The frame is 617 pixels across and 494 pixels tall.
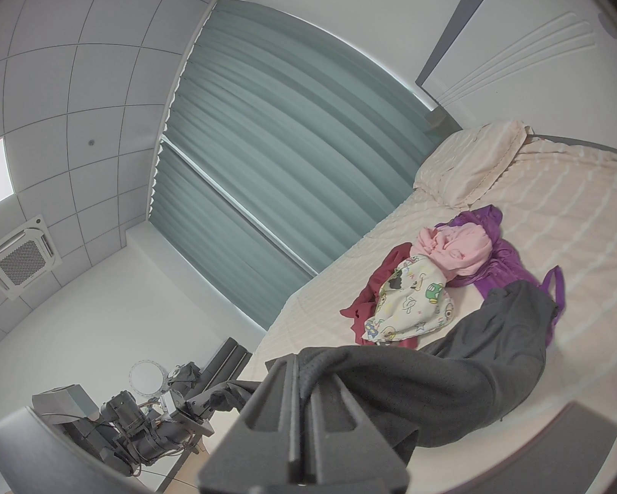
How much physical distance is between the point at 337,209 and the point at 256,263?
1.25m

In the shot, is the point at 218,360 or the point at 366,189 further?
the point at 218,360

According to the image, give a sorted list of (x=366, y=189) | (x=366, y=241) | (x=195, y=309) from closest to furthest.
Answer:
(x=366, y=241) → (x=366, y=189) → (x=195, y=309)

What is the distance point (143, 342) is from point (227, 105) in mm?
3185

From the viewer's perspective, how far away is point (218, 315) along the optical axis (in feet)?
8.89

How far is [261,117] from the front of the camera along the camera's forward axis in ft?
5.10

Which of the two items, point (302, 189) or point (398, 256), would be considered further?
point (302, 189)

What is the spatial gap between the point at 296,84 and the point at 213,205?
1.58m

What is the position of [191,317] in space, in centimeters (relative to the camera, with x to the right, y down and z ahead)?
(-183.4, 111.5, 268.2)

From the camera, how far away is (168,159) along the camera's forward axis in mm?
2074

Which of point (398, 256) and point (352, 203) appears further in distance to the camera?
point (352, 203)

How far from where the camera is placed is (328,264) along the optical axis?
2.07m

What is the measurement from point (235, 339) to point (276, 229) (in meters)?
1.82

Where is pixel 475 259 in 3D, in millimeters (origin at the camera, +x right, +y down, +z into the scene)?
(365, 25, 356)

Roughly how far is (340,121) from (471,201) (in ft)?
4.06

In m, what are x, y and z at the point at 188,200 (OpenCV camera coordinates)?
(-1.568, -0.621, 2.294)

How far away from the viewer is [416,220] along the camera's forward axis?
846 millimetres

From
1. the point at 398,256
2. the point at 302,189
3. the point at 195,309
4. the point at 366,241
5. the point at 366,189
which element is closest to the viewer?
the point at 398,256

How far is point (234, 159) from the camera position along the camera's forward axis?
1.83m

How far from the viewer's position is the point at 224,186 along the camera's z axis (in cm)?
201.6

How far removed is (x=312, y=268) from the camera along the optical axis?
214.7 centimetres

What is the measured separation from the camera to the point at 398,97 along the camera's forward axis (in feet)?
3.96

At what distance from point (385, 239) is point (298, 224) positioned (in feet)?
3.50
